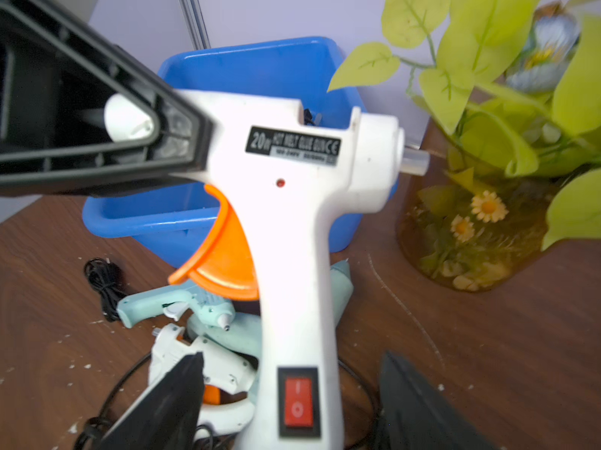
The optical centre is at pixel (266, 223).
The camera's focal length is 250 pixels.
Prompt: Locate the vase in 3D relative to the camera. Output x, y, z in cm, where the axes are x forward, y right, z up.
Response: 23.5, 17.3, -0.3

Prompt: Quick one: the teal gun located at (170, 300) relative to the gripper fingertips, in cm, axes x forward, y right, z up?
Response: 19.7, -13.4, -3.0

